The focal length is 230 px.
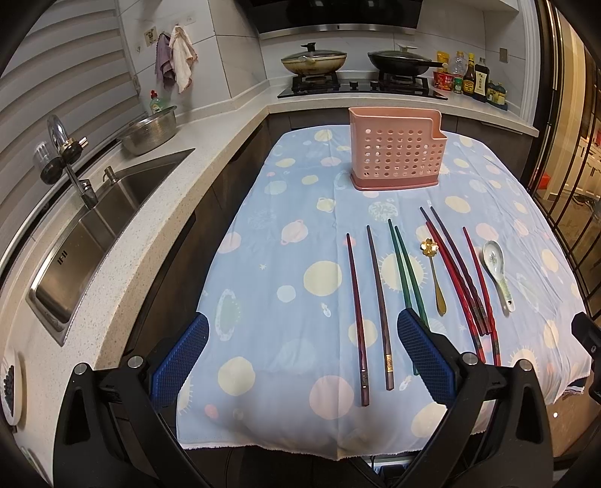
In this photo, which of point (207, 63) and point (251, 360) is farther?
point (207, 63)

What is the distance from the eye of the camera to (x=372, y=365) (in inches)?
8.44

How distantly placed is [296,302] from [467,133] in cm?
101.7

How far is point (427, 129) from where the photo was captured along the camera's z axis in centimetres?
31.7

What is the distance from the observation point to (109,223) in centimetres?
56.3

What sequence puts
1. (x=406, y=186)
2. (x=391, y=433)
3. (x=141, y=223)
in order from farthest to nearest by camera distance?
(x=406, y=186) → (x=141, y=223) → (x=391, y=433)

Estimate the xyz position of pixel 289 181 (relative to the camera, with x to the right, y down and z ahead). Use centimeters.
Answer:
(-2.4, -12.8, 46.4)

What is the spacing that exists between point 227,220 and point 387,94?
79.3 cm

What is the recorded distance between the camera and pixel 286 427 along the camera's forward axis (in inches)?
7.07

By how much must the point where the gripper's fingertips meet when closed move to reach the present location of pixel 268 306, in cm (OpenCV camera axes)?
(-4.1, 4.4, 15.2)

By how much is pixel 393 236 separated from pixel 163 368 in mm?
331

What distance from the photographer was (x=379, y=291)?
0.274 metres

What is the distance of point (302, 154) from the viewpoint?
0.542 m

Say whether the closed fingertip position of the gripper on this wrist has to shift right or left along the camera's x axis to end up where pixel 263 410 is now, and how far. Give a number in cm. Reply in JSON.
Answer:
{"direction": "left", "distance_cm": 3.9}

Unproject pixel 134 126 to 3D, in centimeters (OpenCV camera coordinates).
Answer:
(-70.1, -49.3, 69.4)

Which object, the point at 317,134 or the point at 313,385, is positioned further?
the point at 317,134

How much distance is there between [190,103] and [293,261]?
922 mm

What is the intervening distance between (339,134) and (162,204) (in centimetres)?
48.3

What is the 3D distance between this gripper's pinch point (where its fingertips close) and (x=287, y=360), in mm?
139

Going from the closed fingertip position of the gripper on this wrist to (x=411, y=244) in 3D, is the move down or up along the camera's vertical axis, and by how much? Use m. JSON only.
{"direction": "up", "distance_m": 0.033}

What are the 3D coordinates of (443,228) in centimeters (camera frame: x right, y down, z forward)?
(23.2, -2.5, 32.5)

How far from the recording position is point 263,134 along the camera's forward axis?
80.5 cm

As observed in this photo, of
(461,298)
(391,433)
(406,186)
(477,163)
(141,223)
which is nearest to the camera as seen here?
(391,433)

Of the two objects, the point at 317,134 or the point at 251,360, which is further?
the point at 317,134

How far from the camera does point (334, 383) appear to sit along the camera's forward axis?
20.7cm

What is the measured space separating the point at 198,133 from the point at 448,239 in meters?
0.775

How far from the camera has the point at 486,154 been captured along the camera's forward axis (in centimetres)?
49.0
